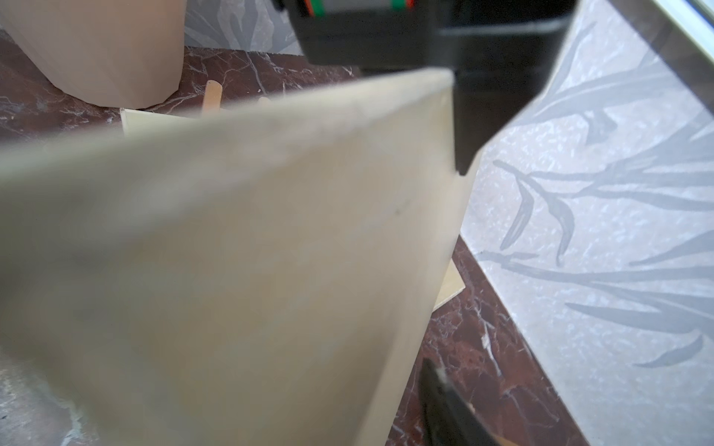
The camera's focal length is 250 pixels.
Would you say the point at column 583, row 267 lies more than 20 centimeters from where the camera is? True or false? True.
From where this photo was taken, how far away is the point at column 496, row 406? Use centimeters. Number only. 41.1
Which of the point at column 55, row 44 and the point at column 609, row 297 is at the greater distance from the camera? point at column 609, row 297
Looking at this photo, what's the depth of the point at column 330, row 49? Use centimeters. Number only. 7.3
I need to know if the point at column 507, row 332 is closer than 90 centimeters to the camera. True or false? True.
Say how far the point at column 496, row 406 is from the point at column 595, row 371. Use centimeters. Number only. 21.4
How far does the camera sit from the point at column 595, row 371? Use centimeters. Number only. 45.6
